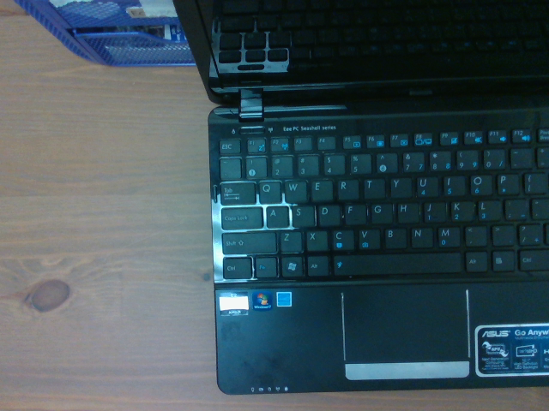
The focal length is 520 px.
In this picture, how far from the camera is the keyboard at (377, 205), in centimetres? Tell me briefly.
30.5 centimetres.
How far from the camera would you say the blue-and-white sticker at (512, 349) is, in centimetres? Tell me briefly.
Close to 30.0 centimetres.
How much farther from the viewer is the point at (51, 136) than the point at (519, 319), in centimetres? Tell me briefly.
Roughly 4.8 centimetres farther from the camera.
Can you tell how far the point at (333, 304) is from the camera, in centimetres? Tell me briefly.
About 30.2 centimetres.
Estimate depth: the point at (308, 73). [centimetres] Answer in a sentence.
It's about 31.0 centimetres away.
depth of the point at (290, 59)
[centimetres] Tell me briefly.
Maybe 31.0 centimetres.
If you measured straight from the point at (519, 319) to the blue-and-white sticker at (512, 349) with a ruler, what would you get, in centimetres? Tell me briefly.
About 1.8 centimetres apart.
